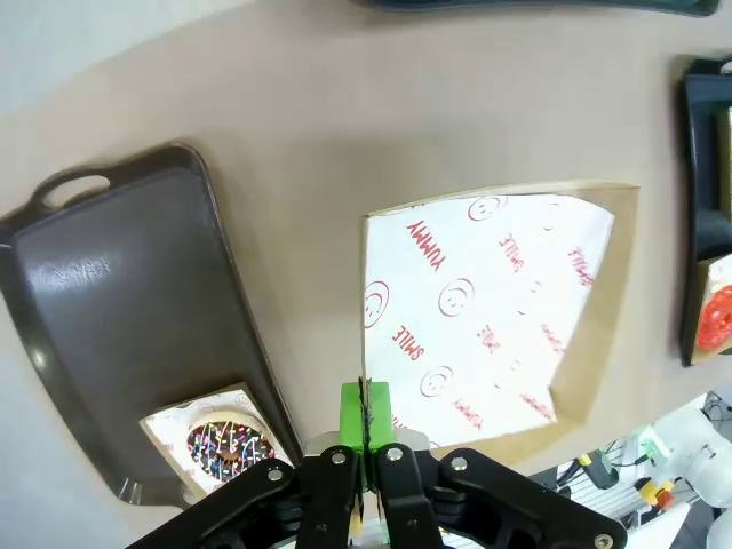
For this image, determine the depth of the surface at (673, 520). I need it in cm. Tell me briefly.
The depth at the surface at (673, 520) is 77.9 centimetres.
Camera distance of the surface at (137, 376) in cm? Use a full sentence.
The camera sees the surface at (137, 376) at a depth of 38.8 centimetres.
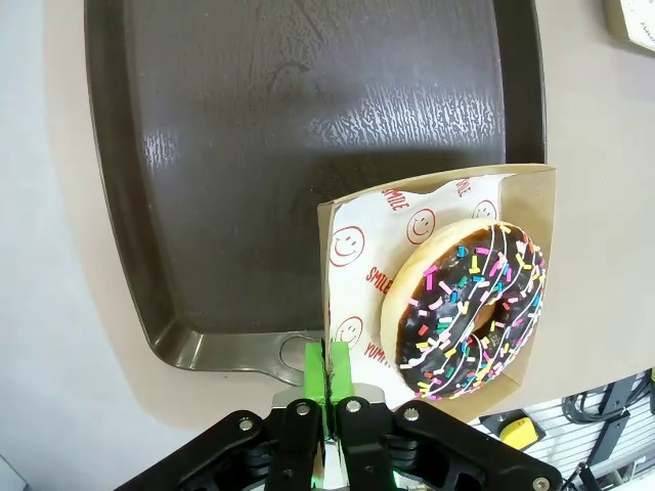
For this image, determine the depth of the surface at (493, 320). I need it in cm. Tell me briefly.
The depth at the surface at (493, 320) is 16.4 centimetres.
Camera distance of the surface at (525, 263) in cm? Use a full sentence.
The camera sees the surface at (525, 263) at a depth of 15.4 centimetres.
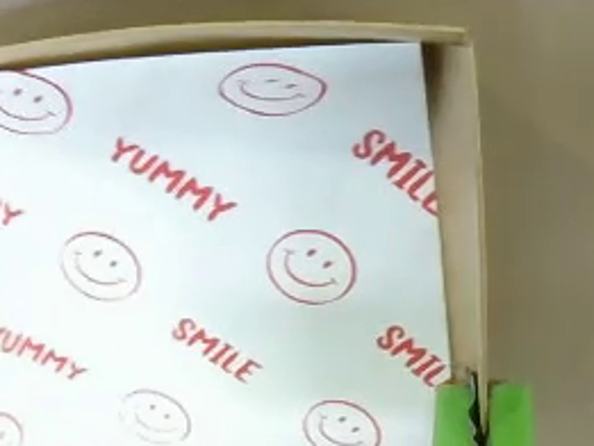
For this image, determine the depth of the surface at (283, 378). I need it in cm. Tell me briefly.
The depth at the surface at (283, 378) is 16.5 centimetres.
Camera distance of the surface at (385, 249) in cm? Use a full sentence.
The camera sees the surface at (385, 249) at a depth of 14.9 centimetres.
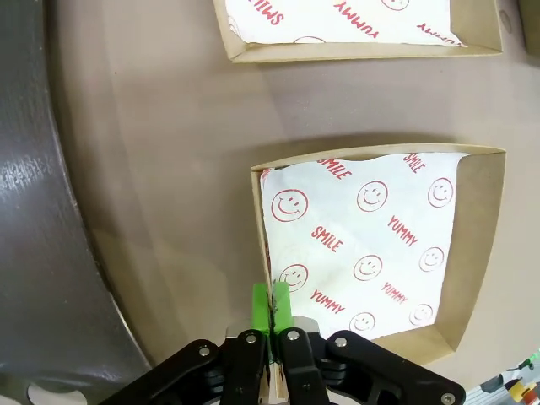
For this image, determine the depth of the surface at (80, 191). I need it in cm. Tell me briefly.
The depth at the surface at (80, 191) is 14.3 centimetres.
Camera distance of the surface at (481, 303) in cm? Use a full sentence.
The camera sees the surface at (481, 303) at a depth of 19.4 centimetres.
